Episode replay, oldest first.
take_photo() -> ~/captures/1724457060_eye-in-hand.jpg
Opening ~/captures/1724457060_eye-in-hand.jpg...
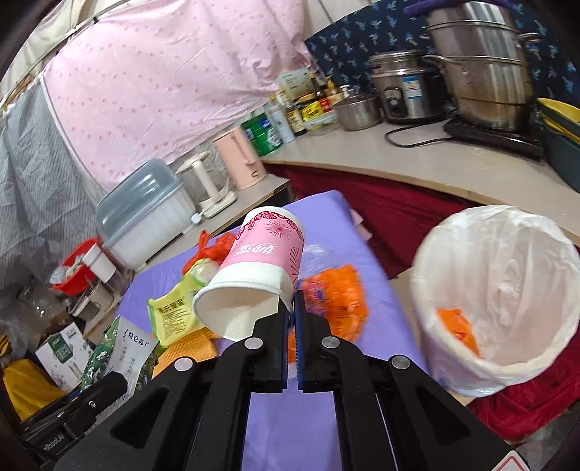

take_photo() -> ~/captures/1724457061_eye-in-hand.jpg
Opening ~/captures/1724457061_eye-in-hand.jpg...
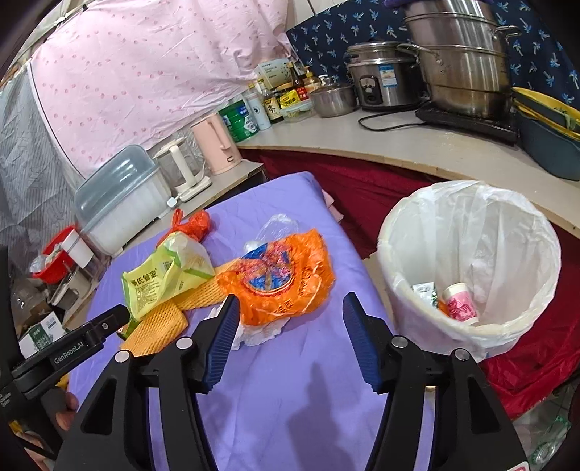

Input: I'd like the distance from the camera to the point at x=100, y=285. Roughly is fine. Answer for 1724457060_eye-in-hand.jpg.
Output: About 61 cm.
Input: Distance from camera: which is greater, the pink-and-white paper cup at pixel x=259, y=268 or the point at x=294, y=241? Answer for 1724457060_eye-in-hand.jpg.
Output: The point at x=294, y=241.
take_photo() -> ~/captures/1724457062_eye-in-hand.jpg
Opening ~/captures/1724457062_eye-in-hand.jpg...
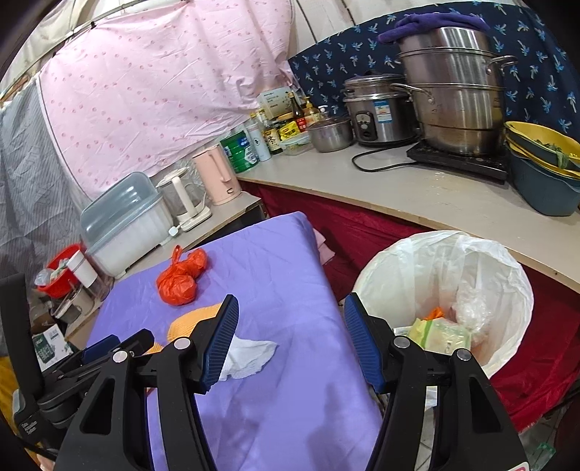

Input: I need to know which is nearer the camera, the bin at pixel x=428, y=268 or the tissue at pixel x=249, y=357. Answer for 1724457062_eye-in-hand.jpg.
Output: The tissue.
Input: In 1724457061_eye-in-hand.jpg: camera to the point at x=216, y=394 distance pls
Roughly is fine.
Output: About 20 cm.
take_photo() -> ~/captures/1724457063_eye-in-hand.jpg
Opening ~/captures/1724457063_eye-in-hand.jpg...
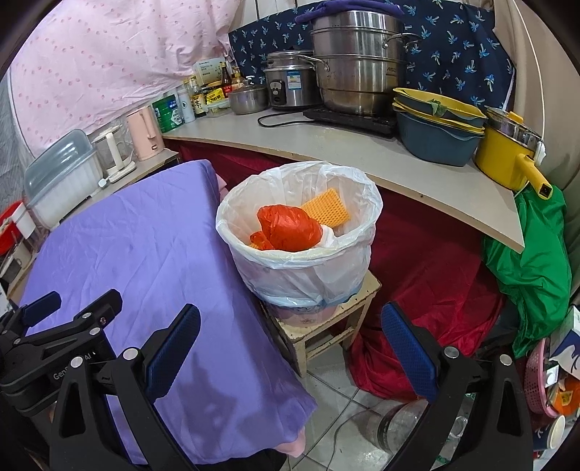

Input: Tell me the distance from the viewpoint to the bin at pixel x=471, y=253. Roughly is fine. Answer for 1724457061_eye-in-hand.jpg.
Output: About 31 cm.
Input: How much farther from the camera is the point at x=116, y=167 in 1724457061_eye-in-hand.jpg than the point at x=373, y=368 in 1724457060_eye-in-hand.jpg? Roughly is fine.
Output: 55 cm.
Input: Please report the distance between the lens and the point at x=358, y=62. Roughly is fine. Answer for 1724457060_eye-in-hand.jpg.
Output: About 79 cm.
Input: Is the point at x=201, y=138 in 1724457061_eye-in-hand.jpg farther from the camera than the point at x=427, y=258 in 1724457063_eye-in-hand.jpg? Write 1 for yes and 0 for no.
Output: 1
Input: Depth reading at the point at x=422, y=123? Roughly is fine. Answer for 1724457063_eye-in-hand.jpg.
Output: About 34 cm.
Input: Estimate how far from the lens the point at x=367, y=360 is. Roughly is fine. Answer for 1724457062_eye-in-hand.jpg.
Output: About 8 cm.
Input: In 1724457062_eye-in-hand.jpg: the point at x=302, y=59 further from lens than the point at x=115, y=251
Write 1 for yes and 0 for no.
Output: 1
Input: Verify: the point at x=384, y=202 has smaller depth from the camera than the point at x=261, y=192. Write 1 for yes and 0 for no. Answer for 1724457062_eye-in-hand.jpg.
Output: 1
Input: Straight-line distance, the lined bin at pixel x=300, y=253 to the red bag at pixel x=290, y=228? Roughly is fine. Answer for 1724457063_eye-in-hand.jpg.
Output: About 6 cm.
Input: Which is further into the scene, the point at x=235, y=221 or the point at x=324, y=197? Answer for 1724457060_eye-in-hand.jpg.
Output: The point at x=235, y=221.
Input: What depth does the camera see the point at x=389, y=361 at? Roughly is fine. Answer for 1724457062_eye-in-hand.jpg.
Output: About 7 cm.
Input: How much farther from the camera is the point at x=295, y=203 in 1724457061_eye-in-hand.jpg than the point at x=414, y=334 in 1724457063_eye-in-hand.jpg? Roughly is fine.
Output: 36 cm.
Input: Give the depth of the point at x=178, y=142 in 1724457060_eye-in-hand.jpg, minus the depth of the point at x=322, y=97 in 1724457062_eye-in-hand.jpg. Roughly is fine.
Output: -23 cm.
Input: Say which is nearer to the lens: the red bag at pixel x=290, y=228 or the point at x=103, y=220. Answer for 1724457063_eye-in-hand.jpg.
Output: The red bag at pixel x=290, y=228.
